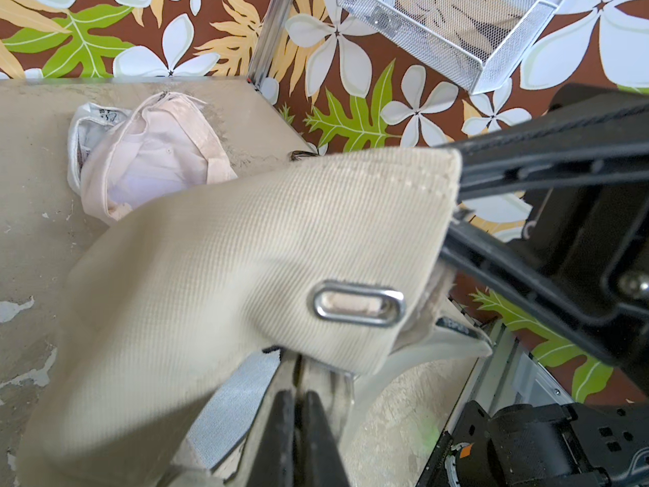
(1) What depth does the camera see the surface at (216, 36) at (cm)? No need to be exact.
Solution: Approximately 68 cm.
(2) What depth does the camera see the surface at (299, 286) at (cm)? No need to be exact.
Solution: Approximately 8 cm.
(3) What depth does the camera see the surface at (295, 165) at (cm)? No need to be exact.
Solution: Approximately 8 cm.
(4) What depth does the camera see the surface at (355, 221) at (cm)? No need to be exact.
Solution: Approximately 8 cm.
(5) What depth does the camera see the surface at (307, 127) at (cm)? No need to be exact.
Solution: Approximately 80 cm.
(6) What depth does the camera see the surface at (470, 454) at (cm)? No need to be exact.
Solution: Approximately 41 cm.
